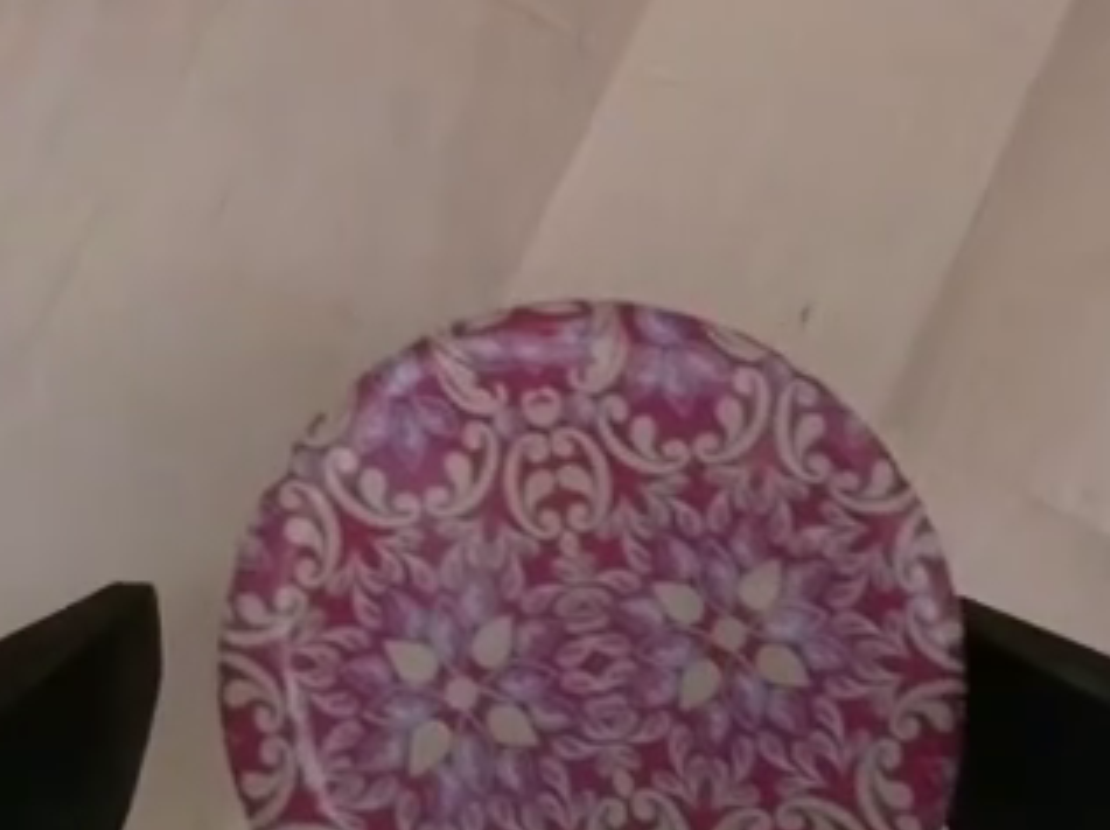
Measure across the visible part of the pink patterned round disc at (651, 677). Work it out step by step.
Actual size ≈ 5.6 cm
Opposite edges: (222, 677), (961, 677)
Size in pixels = 961 - 222 = 739 px
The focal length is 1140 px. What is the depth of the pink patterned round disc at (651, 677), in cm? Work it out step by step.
Distance = focal length · actual size / size in pixels = 1140 · 5.6 / 739 = 8.6 cm
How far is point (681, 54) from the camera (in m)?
0.138
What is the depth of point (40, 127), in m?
0.135
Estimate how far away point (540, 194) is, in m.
0.136
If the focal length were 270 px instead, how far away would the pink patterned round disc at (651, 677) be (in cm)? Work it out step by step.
Distance = focal length · actual size / size in pixels = 270 · 5.6 / 739 = 2.0 cm
